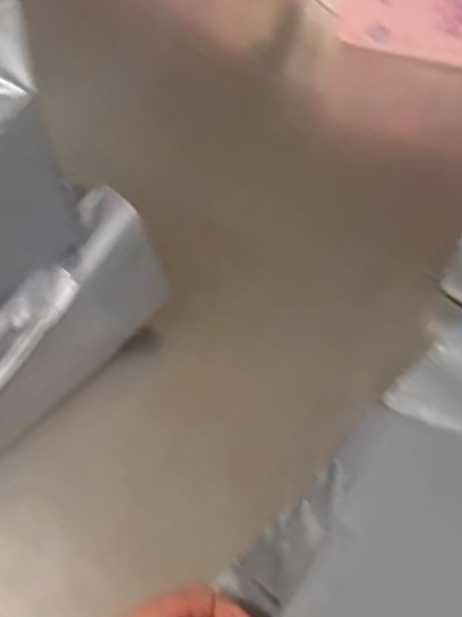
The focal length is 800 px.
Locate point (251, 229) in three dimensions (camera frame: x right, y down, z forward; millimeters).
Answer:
(20, -79, 805)

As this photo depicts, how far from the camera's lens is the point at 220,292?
31.05 inches

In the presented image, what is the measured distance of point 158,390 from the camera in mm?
722

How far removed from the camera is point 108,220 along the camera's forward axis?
57.0 cm

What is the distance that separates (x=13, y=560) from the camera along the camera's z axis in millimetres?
596

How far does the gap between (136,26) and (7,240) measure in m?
0.661

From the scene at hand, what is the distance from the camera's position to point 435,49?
0.877m

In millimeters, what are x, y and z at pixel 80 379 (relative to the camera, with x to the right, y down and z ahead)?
(-121, 57, 646)

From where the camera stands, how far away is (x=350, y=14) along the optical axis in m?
0.883

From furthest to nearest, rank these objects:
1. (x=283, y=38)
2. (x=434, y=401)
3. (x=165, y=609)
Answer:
(x=283, y=38) → (x=434, y=401) → (x=165, y=609)

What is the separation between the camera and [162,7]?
41.64 inches

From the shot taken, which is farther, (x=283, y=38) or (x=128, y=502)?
(x=283, y=38)

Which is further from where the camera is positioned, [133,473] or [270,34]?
[270,34]

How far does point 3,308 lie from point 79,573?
223 millimetres

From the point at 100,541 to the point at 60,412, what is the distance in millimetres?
108

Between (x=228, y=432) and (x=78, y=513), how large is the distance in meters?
0.162

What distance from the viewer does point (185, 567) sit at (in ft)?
2.186

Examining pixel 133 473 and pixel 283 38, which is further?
pixel 283 38

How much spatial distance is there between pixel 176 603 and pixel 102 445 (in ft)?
0.646

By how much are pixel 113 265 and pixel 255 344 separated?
0.247m

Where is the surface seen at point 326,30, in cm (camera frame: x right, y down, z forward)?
(11.0, -32.3, 92.8)

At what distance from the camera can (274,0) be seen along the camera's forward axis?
1.030 m

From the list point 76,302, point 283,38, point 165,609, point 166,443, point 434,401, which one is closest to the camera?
point 165,609
